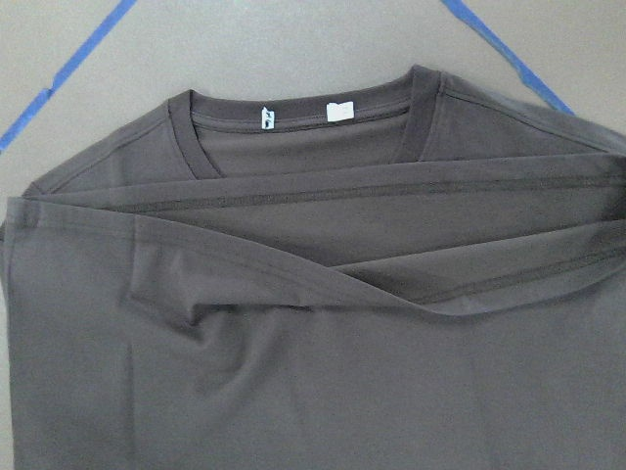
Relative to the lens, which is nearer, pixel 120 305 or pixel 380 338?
pixel 380 338

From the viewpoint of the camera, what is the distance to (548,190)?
30.7 centimetres

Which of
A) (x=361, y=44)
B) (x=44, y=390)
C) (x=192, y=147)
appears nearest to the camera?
(x=361, y=44)

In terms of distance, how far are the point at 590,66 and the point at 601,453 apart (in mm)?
259

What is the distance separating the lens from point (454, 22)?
1.037 ft

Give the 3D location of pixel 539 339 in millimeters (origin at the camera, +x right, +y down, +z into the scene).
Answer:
(154, 72, 309)

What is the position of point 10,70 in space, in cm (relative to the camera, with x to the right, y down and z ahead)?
(-25.4, -13.7, 37.6)

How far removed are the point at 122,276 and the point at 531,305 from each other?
307mm

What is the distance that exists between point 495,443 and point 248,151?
0.273 meters

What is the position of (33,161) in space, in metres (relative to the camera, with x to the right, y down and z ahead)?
(-0.233, -0.060, 0.374)

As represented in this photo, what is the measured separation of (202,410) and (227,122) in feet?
0.729

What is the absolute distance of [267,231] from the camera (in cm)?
34.2

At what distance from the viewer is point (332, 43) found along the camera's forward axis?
0.331 meters

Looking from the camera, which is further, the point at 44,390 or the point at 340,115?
the point at 44,390

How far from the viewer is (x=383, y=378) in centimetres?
32.6

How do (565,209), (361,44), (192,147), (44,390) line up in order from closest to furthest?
1. (565,209)
2. (361,44)
3. (192,147)
4. (44,390)

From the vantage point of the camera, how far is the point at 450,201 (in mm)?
318

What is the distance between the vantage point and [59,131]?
370 millimetres

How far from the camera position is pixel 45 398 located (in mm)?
375

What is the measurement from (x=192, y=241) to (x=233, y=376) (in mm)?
108

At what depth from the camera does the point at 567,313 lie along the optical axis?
30.5 centimetres

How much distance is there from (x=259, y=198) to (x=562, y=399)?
0.836 feet

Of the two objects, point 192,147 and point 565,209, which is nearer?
point 565,209
